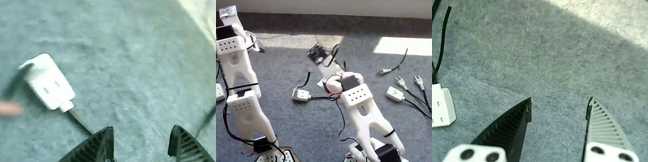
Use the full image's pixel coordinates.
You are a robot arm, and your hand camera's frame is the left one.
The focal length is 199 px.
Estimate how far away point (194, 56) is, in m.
0.243
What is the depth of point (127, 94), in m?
0.220
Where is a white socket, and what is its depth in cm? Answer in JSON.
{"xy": [48, 82], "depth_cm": 18.7}
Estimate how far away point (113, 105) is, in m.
0.216
